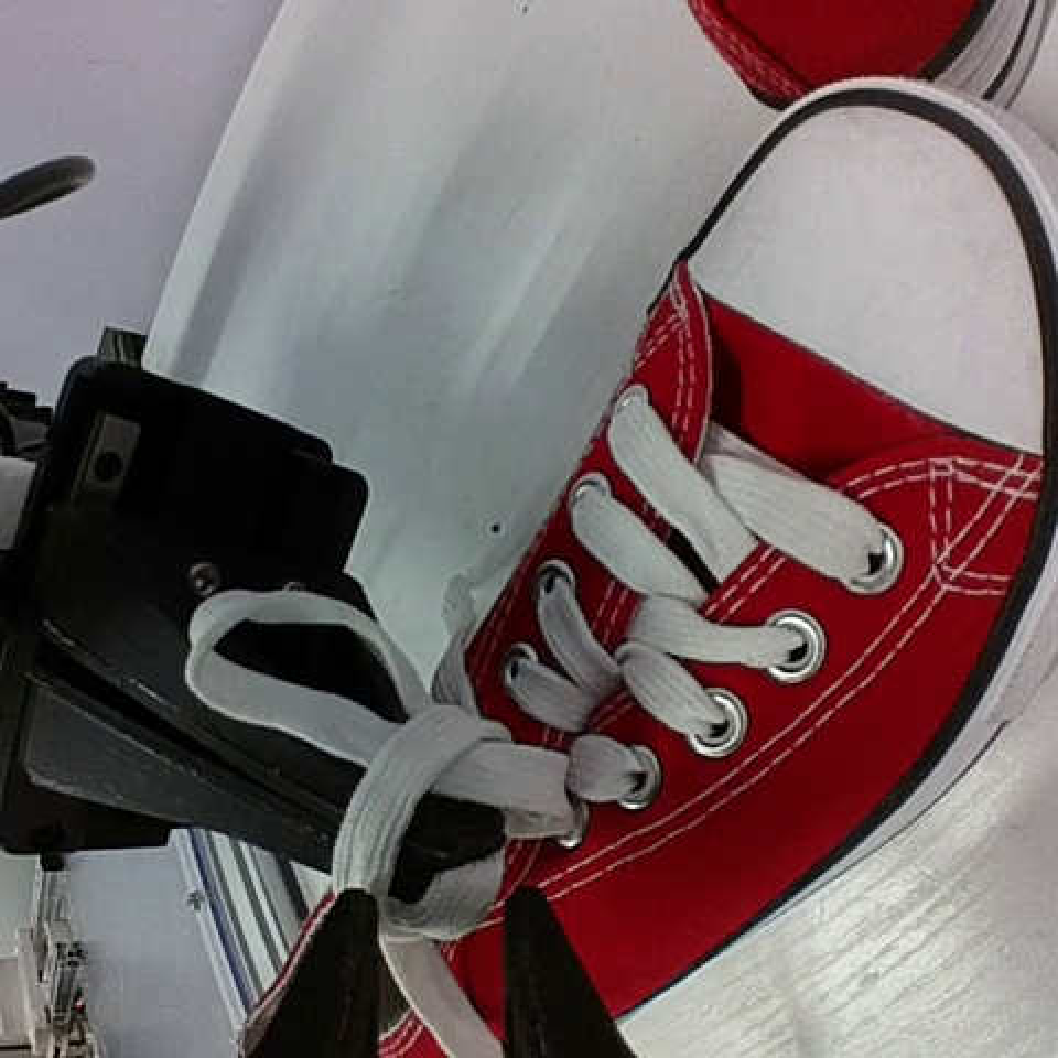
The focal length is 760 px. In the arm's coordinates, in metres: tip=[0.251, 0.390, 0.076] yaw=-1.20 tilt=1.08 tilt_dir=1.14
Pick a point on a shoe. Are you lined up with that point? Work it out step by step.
Shoe: at (970, 45)
Where the gripper would land, going straight down: (582, 881)
Offset right in the image ≈ 0.082 m
Offset up in the image ≈ 0.128 m
Image right, in the arm's axes = (cos(yaw), sin(yaw)) = (cos(-1.20), sin(-1.20)) = (0.362, -0.932)
Image up, in the arm's axes = (-sin(yaw), cos(yaw)) = (0.932, 0.362)
Move = offset right × image right + offset up × image up = 0.082 × (0.362, -0.932) + 0.128 × (0.932, 0.362) = (0.149, -0.030) m
New position = tip + move = (0.251, 0.390) + (0.149, -0.030) = (0.400, 0.360) m
Length of the move = √(0.149² + (-0.030)²) = 0.152 m
Lined up (within 0.02 m)? 0.152 ≥ 0.02, so no
